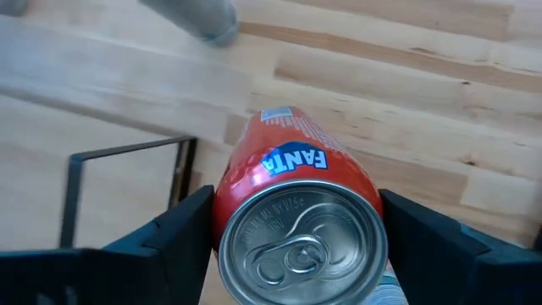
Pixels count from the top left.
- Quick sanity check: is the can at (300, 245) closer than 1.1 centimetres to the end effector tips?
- no
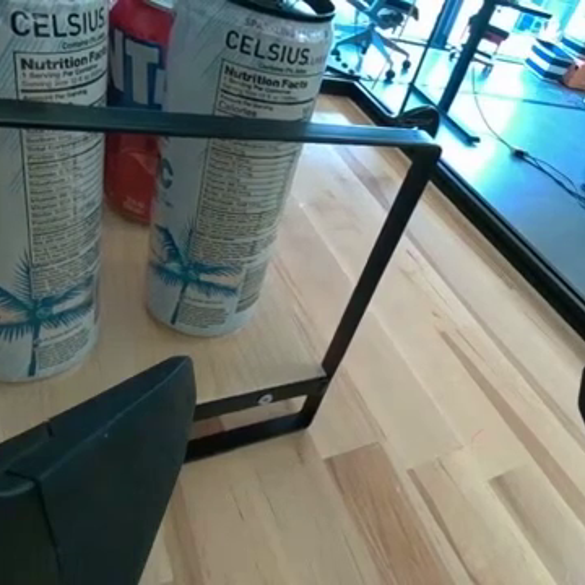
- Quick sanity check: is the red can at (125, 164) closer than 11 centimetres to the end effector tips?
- no
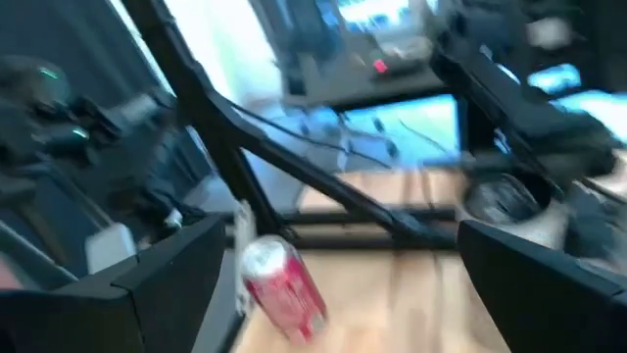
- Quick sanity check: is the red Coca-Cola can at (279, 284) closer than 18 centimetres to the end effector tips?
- no
